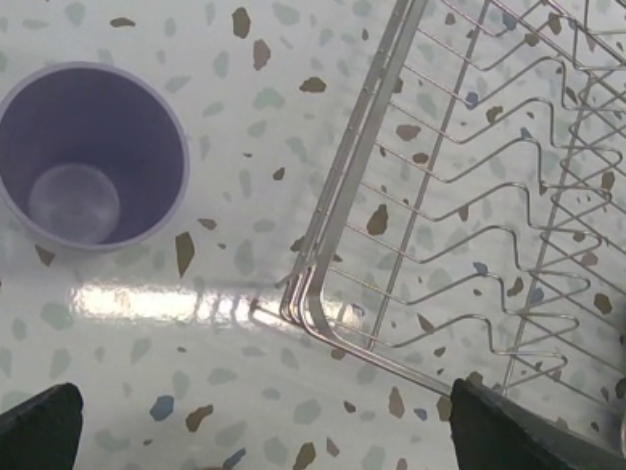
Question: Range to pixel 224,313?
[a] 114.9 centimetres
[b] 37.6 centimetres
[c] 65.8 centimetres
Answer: [b]

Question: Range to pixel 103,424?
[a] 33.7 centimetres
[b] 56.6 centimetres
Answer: [a]

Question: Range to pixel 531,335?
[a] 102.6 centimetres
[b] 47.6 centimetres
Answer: [b]

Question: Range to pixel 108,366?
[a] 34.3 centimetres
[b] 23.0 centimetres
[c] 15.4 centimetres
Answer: [a]

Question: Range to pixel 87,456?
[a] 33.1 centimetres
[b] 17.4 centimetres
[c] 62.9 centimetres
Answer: [a]

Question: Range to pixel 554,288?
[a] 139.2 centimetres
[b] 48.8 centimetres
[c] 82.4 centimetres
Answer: [b]

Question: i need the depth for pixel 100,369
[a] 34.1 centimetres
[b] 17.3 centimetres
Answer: [a]

